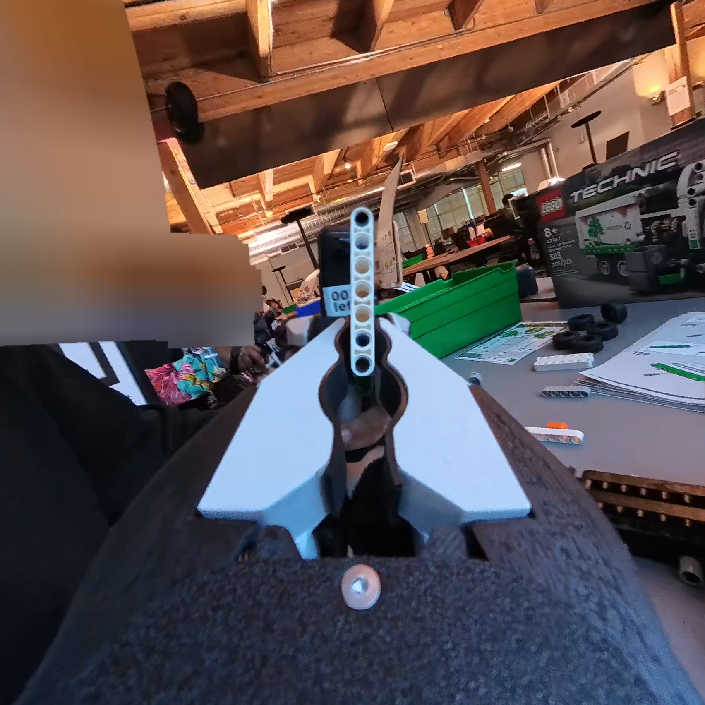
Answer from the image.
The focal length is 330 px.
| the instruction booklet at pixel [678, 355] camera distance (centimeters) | 28.4 |
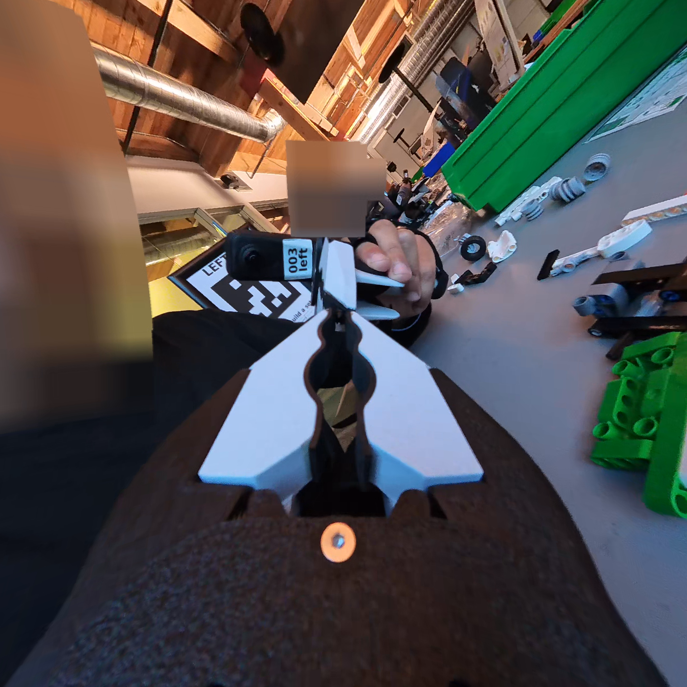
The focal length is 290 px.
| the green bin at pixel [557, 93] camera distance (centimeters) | 34.8 |
